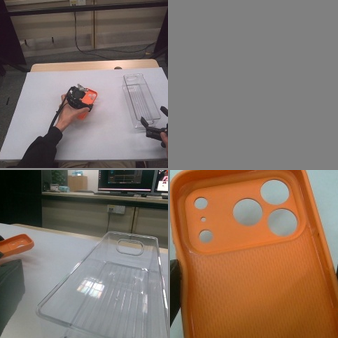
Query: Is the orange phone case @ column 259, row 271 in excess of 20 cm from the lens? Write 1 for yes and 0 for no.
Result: 0
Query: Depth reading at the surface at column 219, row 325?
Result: That's 8.7 cm.
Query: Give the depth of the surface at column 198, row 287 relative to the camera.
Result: 9.1 cm from the camera.
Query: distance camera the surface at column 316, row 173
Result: It's roughly 18.0 cm from the lens.
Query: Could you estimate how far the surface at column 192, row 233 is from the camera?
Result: 9.9 cm from the camera.
